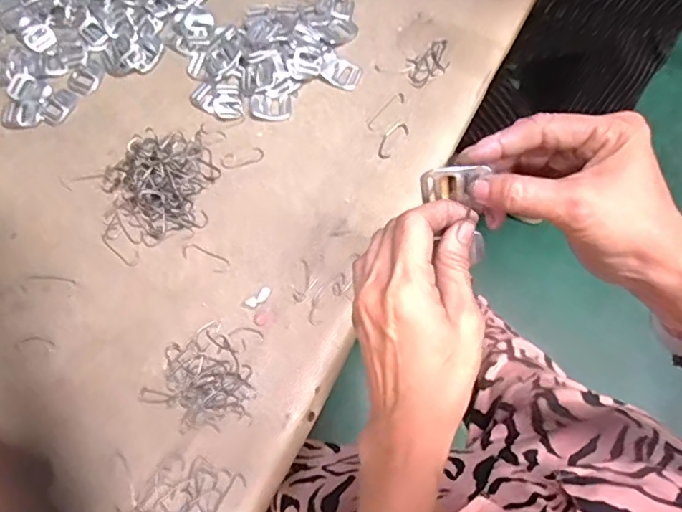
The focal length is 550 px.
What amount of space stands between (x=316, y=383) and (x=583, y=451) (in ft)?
0.82

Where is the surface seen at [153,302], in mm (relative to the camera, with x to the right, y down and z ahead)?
(-160, 40, 472)

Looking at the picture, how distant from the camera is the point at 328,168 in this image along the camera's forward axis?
50.7cm

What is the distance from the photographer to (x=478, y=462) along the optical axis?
0.51m

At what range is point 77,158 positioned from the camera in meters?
0.52

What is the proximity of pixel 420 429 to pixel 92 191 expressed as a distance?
38.7 cm

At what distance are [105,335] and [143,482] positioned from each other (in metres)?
0.12

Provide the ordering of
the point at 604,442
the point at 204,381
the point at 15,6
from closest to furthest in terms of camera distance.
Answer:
the point at 204,381, the point at 604,442, the point at 15,6

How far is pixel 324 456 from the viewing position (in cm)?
64.8

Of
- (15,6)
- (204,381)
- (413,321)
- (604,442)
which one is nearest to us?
(413,321)

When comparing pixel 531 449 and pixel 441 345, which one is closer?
pixel 441 345

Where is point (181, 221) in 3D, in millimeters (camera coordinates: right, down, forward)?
(-143, -31, 494)

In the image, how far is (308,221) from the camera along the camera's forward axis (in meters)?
0.49

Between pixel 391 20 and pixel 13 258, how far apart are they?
0.42 meters

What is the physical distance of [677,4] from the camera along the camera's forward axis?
22.52 inches

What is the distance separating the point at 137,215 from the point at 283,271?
14.5cm

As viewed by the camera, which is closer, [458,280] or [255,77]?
[458,280]

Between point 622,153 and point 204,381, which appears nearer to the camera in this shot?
point 622,153

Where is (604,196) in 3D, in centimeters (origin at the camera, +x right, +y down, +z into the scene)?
(12.8, -2.9, 26.7)

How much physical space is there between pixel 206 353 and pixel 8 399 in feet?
0.54

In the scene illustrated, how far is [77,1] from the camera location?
581 mm

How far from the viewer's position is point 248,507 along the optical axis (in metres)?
0.41

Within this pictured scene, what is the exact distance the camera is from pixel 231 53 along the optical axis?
0.54 m
